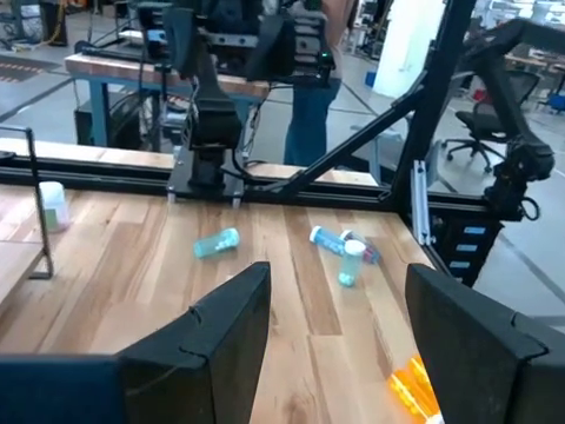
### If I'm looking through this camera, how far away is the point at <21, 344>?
roughly 0.38 m

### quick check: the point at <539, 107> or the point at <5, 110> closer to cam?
the point at <5, 110>

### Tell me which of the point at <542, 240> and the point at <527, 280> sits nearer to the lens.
the point at <527, 280>

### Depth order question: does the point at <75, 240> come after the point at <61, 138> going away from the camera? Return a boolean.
false

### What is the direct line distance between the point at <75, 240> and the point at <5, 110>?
roughly 3.24 m

